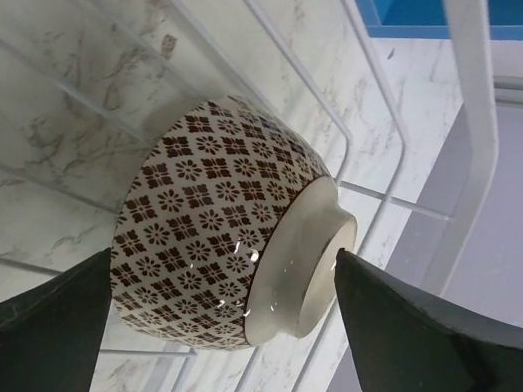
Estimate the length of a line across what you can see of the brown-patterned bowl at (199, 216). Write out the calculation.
Actual size ≈ 8.9 cm
Edge pixels: (195, 346), (276, 119)
Size in pixels = √((276 - 195)² + (346 - 119)²) = 241 px
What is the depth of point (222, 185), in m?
0.124
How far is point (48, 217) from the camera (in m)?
0.158
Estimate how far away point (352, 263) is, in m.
0.129
